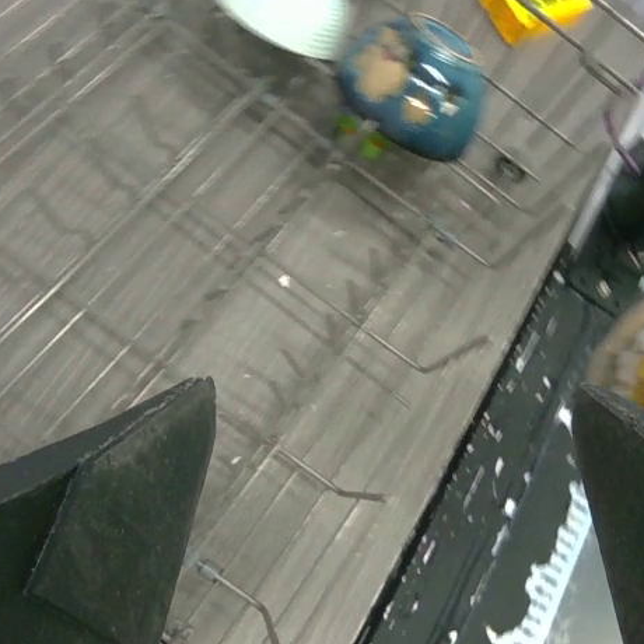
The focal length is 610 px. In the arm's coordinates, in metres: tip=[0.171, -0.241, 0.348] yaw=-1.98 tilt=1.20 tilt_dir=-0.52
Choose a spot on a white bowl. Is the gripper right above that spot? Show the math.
White bowl: pixel (291, 9)
Spot straight below the gripper: (280, 469)
Gap right in the picture: about -0.021 m
Gap up in the picture: about 0.319 m
Picture right, in the arm's axes = (cos(yaw), sin(yaw)) = (cos(-1.98), sin(-1.98)) = (-0.398, -0.917)
Picture up, in the arm's axes = (-sin(yaw), cos(yaw)) = (0.917, -0.398)
Move = gap right * picture right + gap up * picture up = -0.021 * (-0.398, -0.917) + 0.319 * (0.917, -0.398) = (0.301, -0.108) m
Target = tip + move = (0.171, -0.241) + (0.301, -0.108) = (0.472, -0.349) m
Length of the move = sqrt(0.301^2 + (-0.108)^2) = 0.320 m
Lined up (within 0.02 m)? 0.320 >= 0.02, so no
